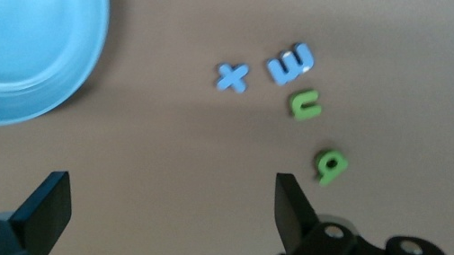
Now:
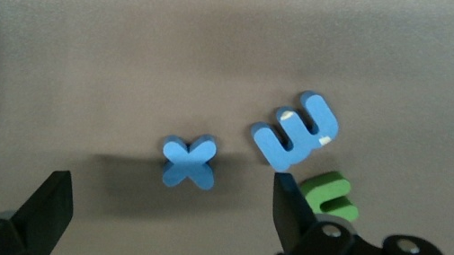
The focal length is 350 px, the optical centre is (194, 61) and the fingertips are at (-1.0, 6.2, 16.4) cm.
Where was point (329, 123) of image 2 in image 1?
[309, 59]
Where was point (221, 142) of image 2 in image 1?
[250, 67]
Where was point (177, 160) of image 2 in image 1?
[226, 75]
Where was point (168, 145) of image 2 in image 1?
[221, 67]
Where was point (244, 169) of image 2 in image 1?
[262, 83]
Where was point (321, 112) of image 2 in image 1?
[305, 53]
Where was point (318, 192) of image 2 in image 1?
[300, 97]
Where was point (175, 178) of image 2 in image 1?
[225, 85]
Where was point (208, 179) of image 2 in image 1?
[242, 86]
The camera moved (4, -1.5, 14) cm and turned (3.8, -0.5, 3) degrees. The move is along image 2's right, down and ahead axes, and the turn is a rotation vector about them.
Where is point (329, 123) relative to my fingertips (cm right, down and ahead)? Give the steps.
Same point in image 1: (309, 59)
Lens distortion: small
Corrected for the turn = (309, 59) rotated by (-3.8, 0.5, -3) degrees = (313, 76)
Shift in y = 76 − 123 = -47 px
Pixels from centre = 76 − 61 = 15 px
Depth = (focal length × move down − pixels from centre × move ahead) / shift = (350 × (-1.5) − 15 × 14) / (-47) = (-525 − 210) / (-47) = -735 / (-47) = 15.6 cm
Right of the camera = (x − centre x) × depth / focal length = (329 − 194) × 15.6 / 350 = 6.0 cm
Down from the camera = (y − centre y) × depth / focal length = (123 − 61) × 15.6 / 350 = 2.8 cm
Offset = (right, down, depth) − fingertips = (6.0, 2.8, 15.6) − (-1.0, 6.2, 16.4) = (7.0, -3.4, -0.8) cm
Between the fingers? no
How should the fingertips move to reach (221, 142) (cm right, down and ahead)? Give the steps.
Same point in image 1: (250, 67)
Lens distortion: small
Corrected for the turn = (250, 67) rotated by (-3.8, 0.5, -3) degrees = (254, 87)
Shift in y = 87 − 142 = -55 px
Pixels from centre = 87 − 61 = 26 px
Depth = (focal length × move down − pixels from centre × move ahead) / shift = (350 × (-1.5) − 26 × 14) / (-55) = (-525 − 364) / (-55) = -889 / (-55) = 16.2 cm
Right of the camera = (x − centre x) × depth / focal length = (221 − 194) × 16.2 / 350 = 1.2 cm
Down from the camera = (y − centre y) × depth / focal length = (142 − 61) × 16.2 / 350 = 3.7 cm
Offset = (right, down, depth) − fingertips = (1.2, 3.7, 16.2) − (-1.0, 6.2, 16.4) = (2.2, -2.5, -0.2) cm
Between the fingers? no
